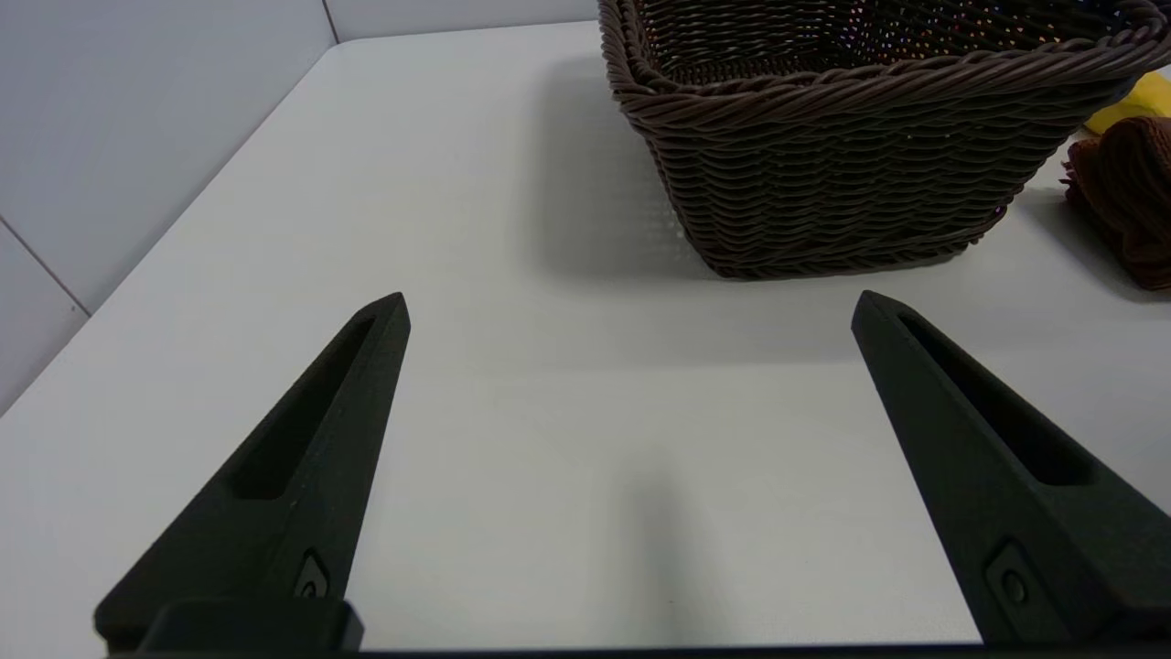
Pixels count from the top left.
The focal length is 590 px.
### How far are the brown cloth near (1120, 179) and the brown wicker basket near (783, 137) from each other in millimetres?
178

